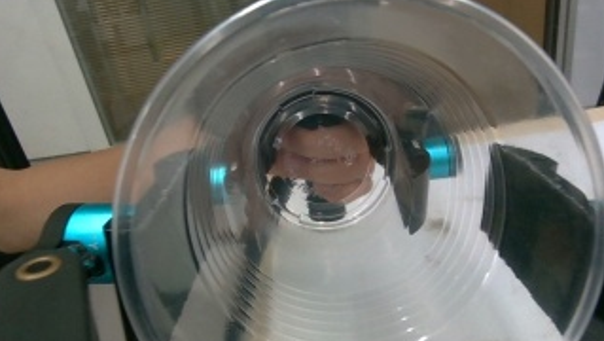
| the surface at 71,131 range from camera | 2.55 meters. |
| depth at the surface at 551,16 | 1.93 meters. |
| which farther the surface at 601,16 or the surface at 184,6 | The surface at 184,6. |
